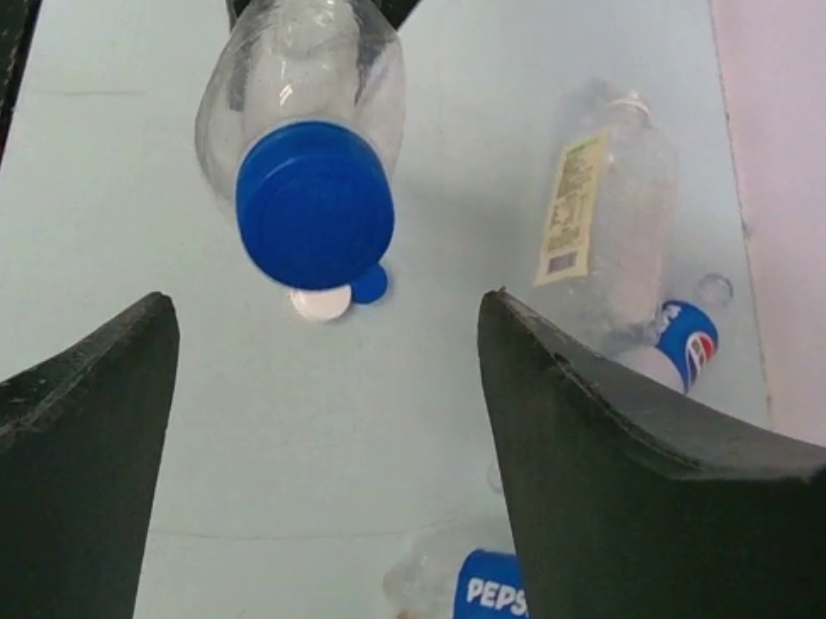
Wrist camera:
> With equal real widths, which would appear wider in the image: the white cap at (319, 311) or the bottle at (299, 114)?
the bottle
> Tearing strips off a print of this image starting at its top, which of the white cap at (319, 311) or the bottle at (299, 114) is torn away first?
the bottle
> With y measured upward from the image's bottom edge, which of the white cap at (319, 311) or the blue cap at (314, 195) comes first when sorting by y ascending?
the white cap
